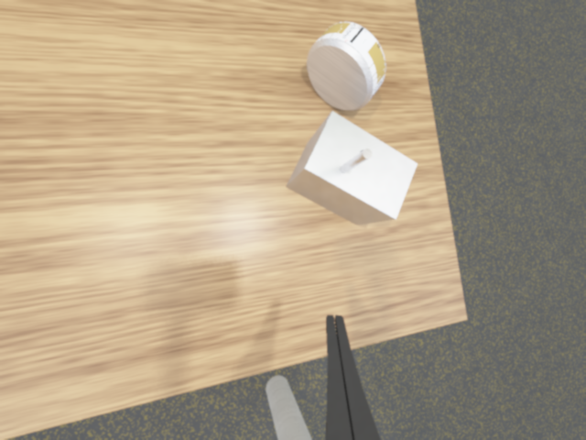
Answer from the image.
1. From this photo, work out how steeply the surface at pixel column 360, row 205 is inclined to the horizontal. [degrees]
89
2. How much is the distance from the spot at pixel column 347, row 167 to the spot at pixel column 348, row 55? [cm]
11.8
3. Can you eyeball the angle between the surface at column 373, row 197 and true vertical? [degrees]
90
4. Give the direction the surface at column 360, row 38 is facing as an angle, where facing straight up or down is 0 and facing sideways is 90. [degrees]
6
